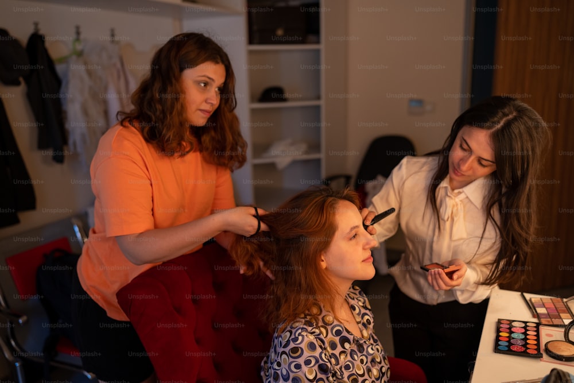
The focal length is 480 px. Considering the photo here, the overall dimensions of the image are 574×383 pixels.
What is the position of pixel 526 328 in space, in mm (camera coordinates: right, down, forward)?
(692, 394, 1390)

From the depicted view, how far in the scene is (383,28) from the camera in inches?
139

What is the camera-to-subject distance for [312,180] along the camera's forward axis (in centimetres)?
381

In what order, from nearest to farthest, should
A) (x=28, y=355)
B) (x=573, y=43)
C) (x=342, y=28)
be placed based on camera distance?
(x=28, y=355) → (x=573, y=43) → (x=342, y=28)

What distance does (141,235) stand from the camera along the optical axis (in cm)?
134

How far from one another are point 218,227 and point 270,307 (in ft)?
0.92

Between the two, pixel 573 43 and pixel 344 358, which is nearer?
pixel 344 358

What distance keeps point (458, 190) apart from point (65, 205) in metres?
2.23

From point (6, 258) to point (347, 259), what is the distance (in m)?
1.73

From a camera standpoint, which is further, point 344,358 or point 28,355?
point 28,355

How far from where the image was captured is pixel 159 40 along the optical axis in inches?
125

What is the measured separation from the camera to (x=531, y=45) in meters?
2.71

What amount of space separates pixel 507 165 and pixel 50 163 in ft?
7.72

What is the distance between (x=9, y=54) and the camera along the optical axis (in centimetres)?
228

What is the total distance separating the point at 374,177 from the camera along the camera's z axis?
11.4 feet

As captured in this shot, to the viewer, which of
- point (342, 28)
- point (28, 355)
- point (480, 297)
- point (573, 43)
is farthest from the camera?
point (342, 28)

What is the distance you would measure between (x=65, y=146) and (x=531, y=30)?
2667 millimetres

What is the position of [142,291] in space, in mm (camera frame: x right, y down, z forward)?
(-359, 249, 1195)

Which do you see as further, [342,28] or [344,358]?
[342,28]

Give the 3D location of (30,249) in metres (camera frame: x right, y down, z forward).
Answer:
(-1.23, 0.28, 2.32)

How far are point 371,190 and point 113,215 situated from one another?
2.17 m

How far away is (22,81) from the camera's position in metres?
2.45

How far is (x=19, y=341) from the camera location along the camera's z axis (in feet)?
7.51
